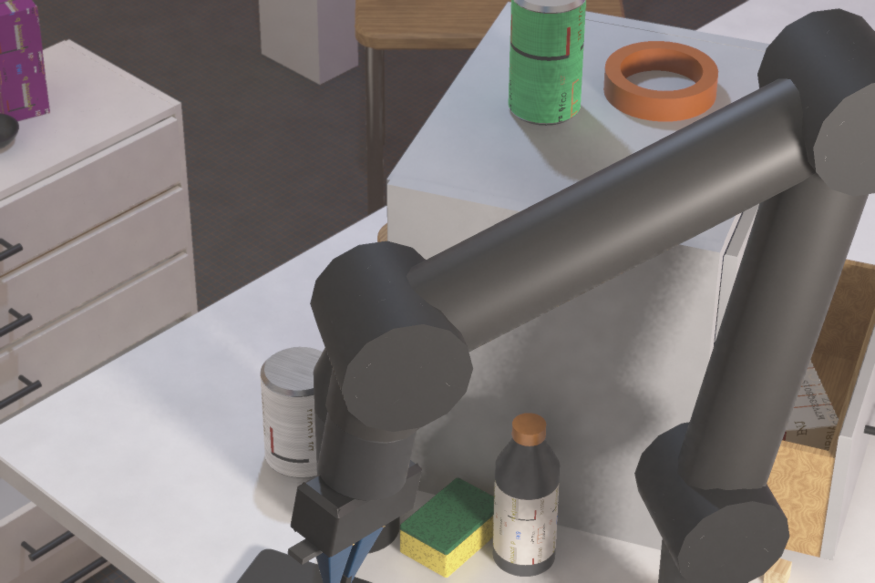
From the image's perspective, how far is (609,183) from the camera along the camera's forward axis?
59.16 inches

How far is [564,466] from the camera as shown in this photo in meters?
1.95

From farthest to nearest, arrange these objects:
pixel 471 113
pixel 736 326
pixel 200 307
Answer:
1. pixel 200 307
2. pixel 471 113
3. pixel 736 326

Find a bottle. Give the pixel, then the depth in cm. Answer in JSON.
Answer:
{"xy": [526, 500], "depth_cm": 188.7}

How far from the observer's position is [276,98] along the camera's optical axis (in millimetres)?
4113

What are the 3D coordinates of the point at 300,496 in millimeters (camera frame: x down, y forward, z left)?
(153, 1589, 103)

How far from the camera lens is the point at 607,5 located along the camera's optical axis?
3475 mm

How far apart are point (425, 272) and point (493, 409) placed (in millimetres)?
454

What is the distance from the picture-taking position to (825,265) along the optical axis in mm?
1562

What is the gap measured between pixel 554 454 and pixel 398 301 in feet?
1.49

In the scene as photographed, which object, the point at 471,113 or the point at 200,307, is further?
the point at 200,307

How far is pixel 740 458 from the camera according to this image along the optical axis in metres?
1.66

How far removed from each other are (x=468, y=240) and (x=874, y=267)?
2.332 ft

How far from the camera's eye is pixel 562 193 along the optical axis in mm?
1518

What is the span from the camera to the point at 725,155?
4.889 ft

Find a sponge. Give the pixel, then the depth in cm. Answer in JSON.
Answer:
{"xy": [448, 527], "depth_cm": 194.4}

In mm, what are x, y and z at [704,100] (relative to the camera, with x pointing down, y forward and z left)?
(-173, 1925, -242)

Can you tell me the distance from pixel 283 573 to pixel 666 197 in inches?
24.62
